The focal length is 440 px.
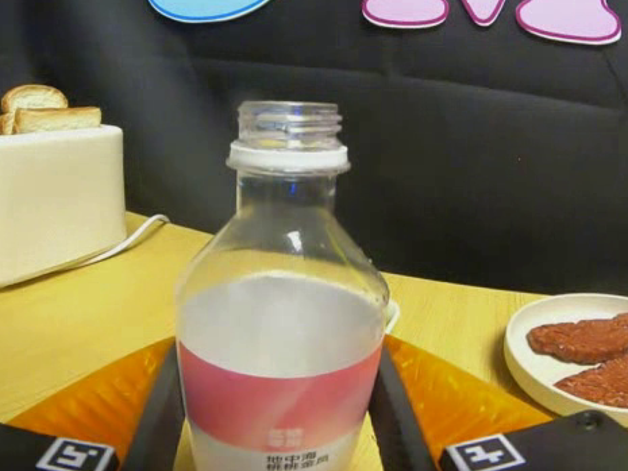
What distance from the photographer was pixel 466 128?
19.77 inches

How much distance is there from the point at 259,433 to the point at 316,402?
19 millimetres

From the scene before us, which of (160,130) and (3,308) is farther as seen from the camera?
(160,130)

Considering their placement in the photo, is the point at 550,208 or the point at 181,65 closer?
the point at 550,208

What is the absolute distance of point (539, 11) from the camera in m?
0.420

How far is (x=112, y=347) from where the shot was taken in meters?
0.303

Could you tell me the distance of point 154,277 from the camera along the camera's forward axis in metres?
0.438

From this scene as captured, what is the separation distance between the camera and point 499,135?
49.0 cm

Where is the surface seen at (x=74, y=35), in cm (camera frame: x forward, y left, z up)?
(68.1, 46.5, 42.6)

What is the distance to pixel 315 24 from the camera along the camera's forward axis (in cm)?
52.4

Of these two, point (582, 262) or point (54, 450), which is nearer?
point (54, 450)

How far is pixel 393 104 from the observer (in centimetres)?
52.4

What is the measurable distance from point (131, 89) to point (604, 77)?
71.5 cm

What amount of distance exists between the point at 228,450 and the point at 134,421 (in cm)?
3.3

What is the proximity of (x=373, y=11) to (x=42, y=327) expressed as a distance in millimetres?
551

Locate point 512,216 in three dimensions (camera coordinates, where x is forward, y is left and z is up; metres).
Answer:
(0.514, -0.247, 0.018)

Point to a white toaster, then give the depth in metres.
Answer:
(29,201), 0.369 metres

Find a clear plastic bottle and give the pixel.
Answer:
[280,332]

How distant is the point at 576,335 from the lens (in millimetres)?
300
